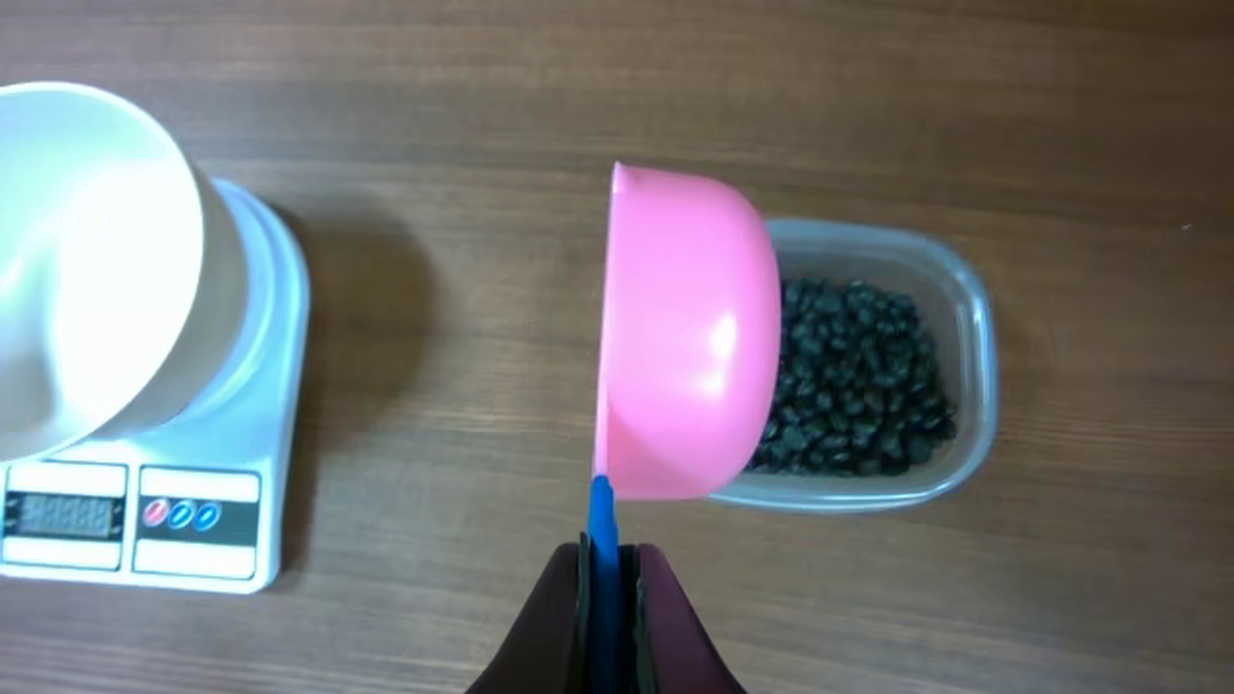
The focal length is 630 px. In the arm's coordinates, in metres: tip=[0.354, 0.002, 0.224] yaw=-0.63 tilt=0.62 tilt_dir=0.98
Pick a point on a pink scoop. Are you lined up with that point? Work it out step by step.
Pink scoop: pixel (691, 276)
Going straight down, the gripper lands at: (625, 496)
Offset right in the image ≈ 0.014 m
Offset up in the image ≈ 0.049 m
Image right, in the arm's axes = (cos(yaw), sin(yaw)) = (cos(-0.63), sin(-0.63)) = (0.808, -0.589)
Image up, in the arm's axes = (-sin(yaw), cos(yaw)) = (0.589, 0.808)
Move = offset right × image right + offset up × image up = 0.014 × (0.808, -0.589) + 0.049 × (0.589, 0.808) = (0.040, 0.031) m
Target = tip + move = (0.354, 0.002) + (0.040, 0.031) = (0.394, 0.033) m
Distance to move = √(0.040² + 0.031²) = 0.051 m
Lined up (within 0.02 m)? 0.051 ≥ 0.02, so no
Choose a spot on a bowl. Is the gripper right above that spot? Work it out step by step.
Bowl: pixel (901, 261)
Going straight down, the gripper lands at: (625, 496)
Offset right in the image ≈ 0.123 m
Offset up in the image ≈ 0.106 m
Image right, in the arm's axes = (cos(yaw), sin(yaw)) = (cos(-0.63), sin(-0.63)) = (0.808, -0.589)
Image up, in the arm's axes = (-sin(yaw), cos(yaw)) = (0.589, 0.808)
Move = offset right × image right + offset up × image up = 0.123 × (0.808, -0.589) + 0.106 × (0.589, 0.808) = (0.162, 0.013) m
Target = tip + move = (0.354, 0.002) + (0.162, 0.013) = (0.516, 0.015) m
Distance to move = √(0.162² + 0.013²) = 0.163 m
Lined up (within 0.02 m)? 0.163 ≥ 0.02, so no
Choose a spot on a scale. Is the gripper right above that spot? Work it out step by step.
Scale: pixel (147, 509)
Going straight down, the gripper lands at: (625, 496)
Offset right in the image ≈ -0.248 m
Offset up in the image ≈ -0.008 m
Image right, in the arm's axes = (cos(yaw), sin(yaw)) = (cos(-0.63), sin(-0.63)) = (0.808, -0.589)
Image up, in the arm's axes = (-sin(yaw), cos(yaw)) = (0.589, 0.808)
Move = offset right × image right + offset up × image up = -0.248 × (0.808, -0.589) + (-0.008) × (0.589, 0.808) = (-0.205, 0.140) m
Target = tip + move = (0.354, 0.002) + (-0.205, 0.140) = (0.149, 0.142) m
Distance to move = √((-0.205)² + 0.140²) = 0.248 m
Lined up (within 0.02 m)? 0.248 ≥ 0.02, so no
